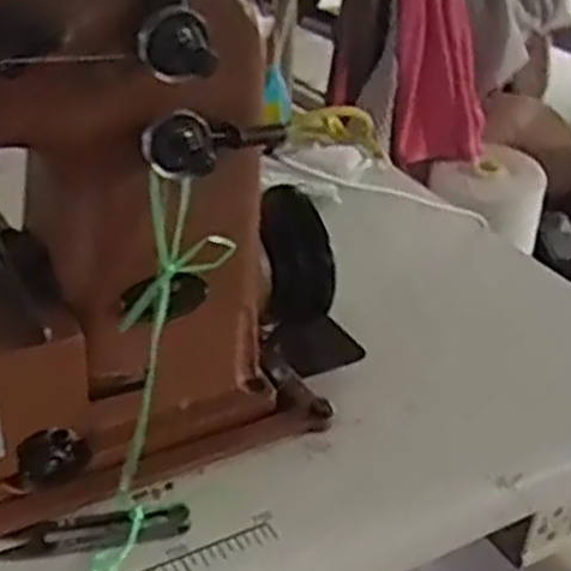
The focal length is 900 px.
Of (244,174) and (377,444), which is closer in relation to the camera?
(244,174)

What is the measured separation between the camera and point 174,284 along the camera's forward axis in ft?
1.62

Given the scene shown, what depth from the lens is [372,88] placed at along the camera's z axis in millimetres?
1229

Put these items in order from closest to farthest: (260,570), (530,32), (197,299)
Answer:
(260,570) → (197,299) → (530,32)

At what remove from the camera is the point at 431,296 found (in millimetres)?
786

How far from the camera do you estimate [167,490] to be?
19.43 inches

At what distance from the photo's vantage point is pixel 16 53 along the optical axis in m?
0.39

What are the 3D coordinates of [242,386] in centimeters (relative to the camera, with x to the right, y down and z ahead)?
(-2.6, 6.2, 55.0)

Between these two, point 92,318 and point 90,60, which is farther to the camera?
point 92,318

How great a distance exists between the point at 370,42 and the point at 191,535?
2.906ft

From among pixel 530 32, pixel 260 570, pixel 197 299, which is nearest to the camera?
pixel 260 570

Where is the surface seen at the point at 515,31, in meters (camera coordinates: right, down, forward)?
(0.328, -0.361, 1.309)

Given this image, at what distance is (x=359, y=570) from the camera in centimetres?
46.9

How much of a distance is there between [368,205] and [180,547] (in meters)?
0.41

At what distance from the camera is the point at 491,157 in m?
1.26

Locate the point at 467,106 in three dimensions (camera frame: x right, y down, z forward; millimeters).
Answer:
(252, -248, 1269)

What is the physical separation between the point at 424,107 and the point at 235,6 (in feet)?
2.70

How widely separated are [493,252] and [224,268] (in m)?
0.33

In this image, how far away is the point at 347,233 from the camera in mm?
810

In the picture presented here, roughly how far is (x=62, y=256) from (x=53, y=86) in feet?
0.33

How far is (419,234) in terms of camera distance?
0.79m

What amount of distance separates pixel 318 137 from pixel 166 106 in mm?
521
